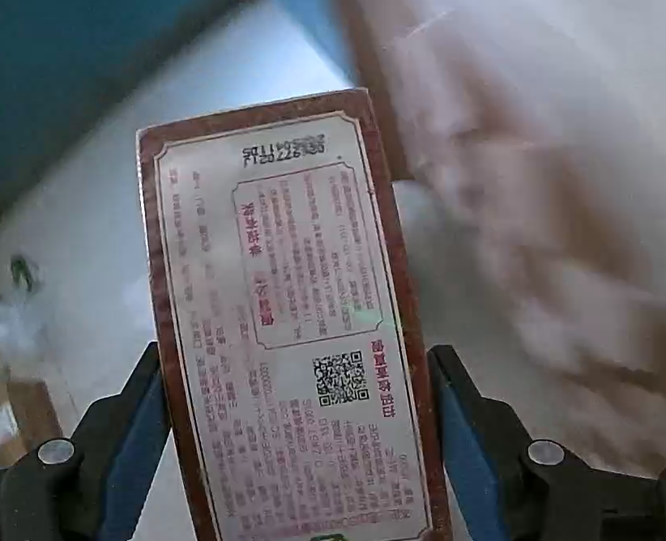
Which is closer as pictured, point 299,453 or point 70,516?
point 70,516

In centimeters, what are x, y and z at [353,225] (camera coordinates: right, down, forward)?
(0.5, -1.0, 11.5)

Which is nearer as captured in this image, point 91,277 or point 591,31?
point 591,31

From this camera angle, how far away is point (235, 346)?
0.362 ft

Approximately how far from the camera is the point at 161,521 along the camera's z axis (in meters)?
0.917

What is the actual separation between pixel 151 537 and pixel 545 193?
1.076 metres

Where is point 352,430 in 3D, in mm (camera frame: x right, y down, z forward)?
(4, 35, 106)

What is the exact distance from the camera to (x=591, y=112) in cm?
9.7

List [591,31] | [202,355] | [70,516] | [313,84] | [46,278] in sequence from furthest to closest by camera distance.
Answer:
[46,278], [313,84], [202,355], [591,31], [70,516]

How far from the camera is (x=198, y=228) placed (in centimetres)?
11.5

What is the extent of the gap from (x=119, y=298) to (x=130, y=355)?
124 millimetres

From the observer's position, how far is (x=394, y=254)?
0.376ft

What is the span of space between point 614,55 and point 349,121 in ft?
0.208

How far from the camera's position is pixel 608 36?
85 millimetres

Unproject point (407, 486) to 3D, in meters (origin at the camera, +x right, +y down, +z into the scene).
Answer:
(0.017, 0.049, 0.105)

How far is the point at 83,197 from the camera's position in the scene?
3.487 feet

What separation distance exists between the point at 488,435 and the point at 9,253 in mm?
1352

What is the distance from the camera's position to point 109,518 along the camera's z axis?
67 mm

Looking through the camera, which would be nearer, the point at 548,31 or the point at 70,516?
the point at 70,516

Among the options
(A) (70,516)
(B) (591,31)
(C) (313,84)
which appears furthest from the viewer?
(C) (313,84)

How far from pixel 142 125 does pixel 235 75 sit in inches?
9.69

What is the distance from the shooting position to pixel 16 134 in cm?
99.0

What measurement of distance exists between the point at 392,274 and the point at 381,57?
0.518 feet
